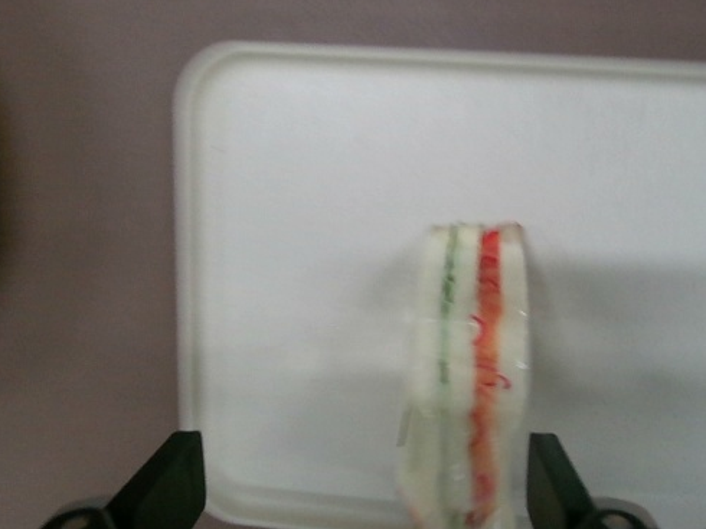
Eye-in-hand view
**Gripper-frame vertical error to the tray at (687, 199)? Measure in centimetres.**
up: 6.3 centimetres

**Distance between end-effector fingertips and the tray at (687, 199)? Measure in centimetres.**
20.3 centimetres

